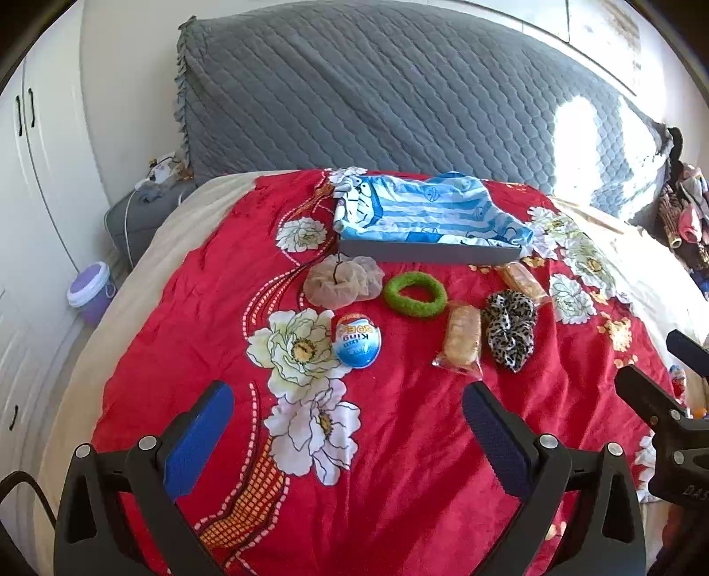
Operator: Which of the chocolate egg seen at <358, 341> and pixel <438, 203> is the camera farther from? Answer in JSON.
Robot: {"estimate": "pixel <438, 203>"}
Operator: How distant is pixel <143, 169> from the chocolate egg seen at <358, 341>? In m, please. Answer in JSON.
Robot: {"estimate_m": 1.457}
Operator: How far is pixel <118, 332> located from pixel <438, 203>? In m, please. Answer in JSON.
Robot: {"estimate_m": 0.648}
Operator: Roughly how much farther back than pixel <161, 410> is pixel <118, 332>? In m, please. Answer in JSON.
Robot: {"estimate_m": 0.089}
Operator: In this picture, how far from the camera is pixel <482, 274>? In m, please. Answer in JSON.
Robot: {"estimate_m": 0.387}
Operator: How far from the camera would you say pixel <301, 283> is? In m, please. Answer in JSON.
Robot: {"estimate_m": 0.376}
